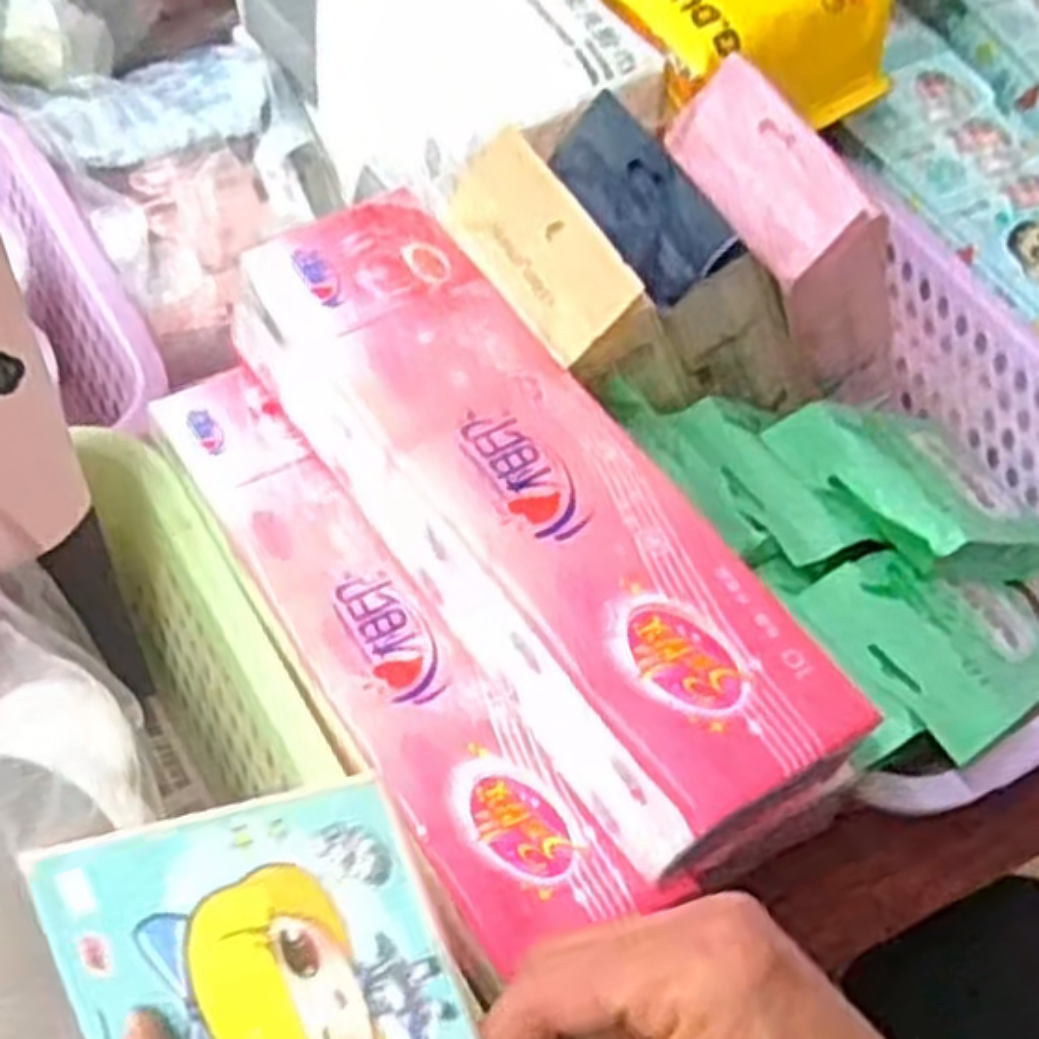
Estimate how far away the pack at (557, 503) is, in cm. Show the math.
Endpoints: (267, 240), (789, 829)
True size ≈ 27.2 cm
Apparent size = sqrt((789 - 267)^2 + (829 - 240)^2) = 787 px
Focal length ≈ 1290 px
Distance from the camera = focal length * true size / apparent size = 1290 * 27.2 / 787 = 44.6 cm
